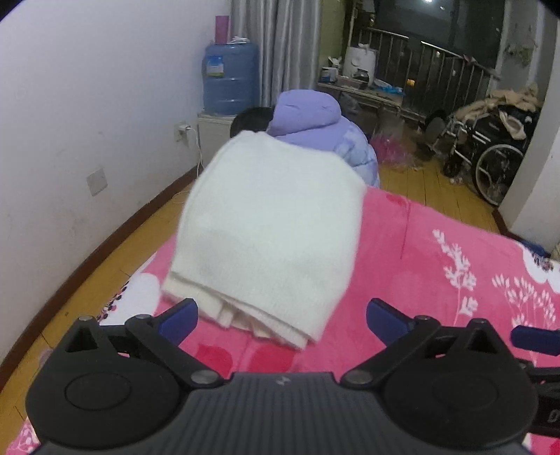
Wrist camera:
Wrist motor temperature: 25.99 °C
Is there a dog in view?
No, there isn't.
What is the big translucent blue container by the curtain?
It's a large water bottle, like those used on water dispensers.
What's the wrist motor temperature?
25.99 °C
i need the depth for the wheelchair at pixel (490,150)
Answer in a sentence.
The wheelchair at pixel (490,150) lies at roughly 135.0cm from the camera.
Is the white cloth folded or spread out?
Folded.
